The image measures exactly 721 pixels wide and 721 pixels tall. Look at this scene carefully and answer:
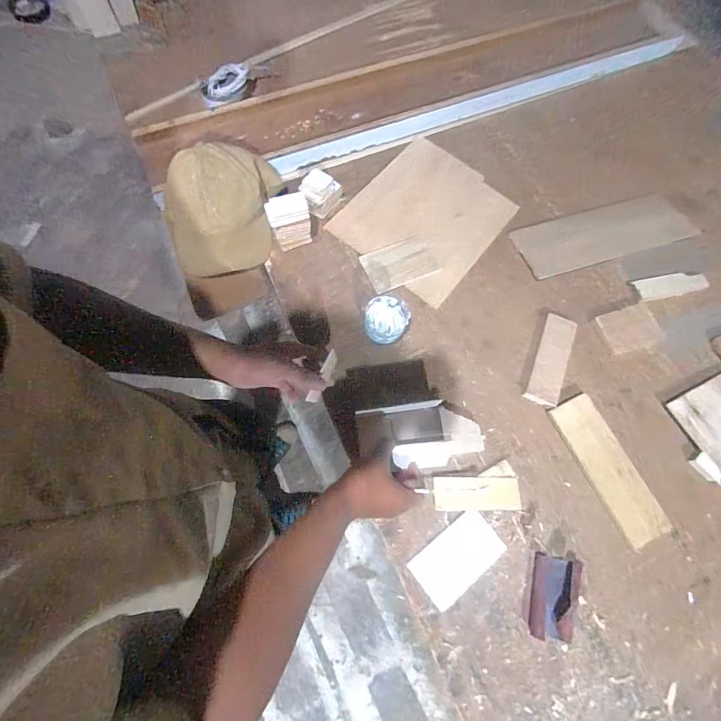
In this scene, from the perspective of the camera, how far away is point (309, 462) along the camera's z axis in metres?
1.310

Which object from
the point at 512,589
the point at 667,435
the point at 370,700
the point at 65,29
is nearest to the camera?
the point at 512,589

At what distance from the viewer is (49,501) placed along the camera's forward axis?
20.1 centimetres

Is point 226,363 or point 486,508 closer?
point 226,363

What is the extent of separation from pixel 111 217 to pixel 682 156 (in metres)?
1.977

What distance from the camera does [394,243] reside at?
0.678m

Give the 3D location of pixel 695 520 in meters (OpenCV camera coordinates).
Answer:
(0.498, 0.238, 0.547)

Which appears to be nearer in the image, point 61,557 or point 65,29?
point 61,557

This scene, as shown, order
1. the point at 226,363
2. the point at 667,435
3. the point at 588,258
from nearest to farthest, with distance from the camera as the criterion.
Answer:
the point at 226,363 < the point at 667,435 < the point at 588,258

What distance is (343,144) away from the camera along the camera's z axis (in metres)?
0.721

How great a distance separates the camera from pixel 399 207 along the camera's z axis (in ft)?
2.333

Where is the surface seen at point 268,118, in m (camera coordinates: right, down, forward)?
(-0.183, -0.481, 0.731)

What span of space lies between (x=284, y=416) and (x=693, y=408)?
1141 millimetres

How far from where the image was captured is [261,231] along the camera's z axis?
651 mm

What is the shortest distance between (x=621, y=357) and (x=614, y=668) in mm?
445

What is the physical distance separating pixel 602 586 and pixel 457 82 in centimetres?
97.3

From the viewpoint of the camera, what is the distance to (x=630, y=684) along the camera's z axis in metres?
0.481

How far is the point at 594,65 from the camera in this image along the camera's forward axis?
0.794 m

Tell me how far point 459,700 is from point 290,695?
0.903 m

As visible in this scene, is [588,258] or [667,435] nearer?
[667,435]

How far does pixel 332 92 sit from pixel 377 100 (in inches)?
3.88

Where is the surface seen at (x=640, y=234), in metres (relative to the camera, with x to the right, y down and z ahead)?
(0.515, -0.230, 0.676)

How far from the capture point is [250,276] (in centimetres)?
65.3
